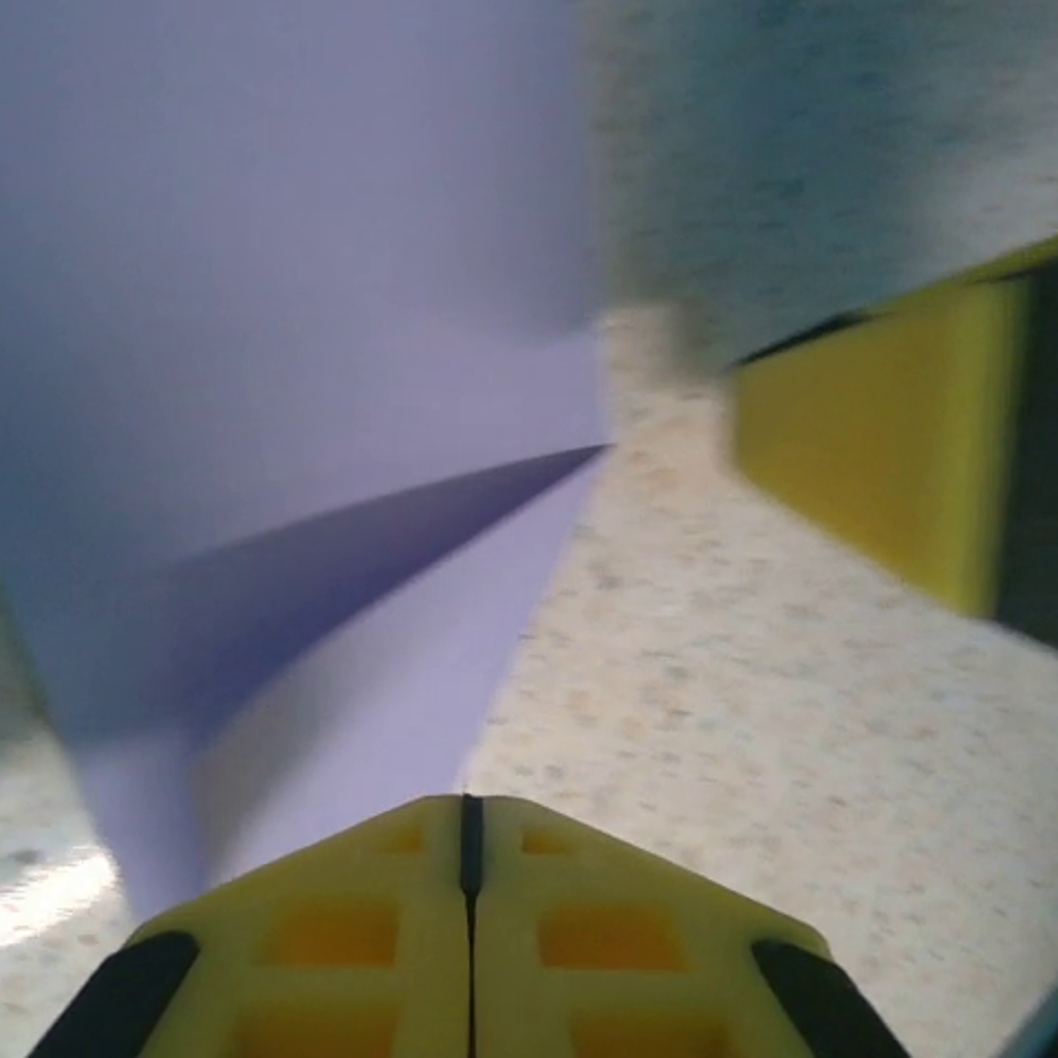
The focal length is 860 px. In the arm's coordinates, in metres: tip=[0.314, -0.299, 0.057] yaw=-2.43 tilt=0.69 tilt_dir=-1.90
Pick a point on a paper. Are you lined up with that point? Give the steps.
Paper: pixel (243, 270)
Spot straight below the gripper: (306, 723)
Gap right in the picture ≈ -0.008 m
Gap up in the picture ≈ 0.065 m
Picture right, in the arm's axes = (cos(yaw), sin(yaw)) = (cos(-2.43), sin(-2.43)) = (-0.757, -0.653)
Picture up, in the arm's axes = (-sin(yaw), cos(yaw)) = (0.653, -0.757)
Move = gap right × picture right + gap up × picture up = -0.008 × (-0.757, -0.653) + 0.065 × (0.653, -0.757) = (0.049, -0.044) m
Target = tip + move = (0.314, -0.299) + (0.049, -0.044) = (0.363, -0.343) m
Distance to move = √(0.049² + (-0.044)²) = 0.066 m
Lined up (within 0.02 m)? 0.066 ≥ 0.02, so no
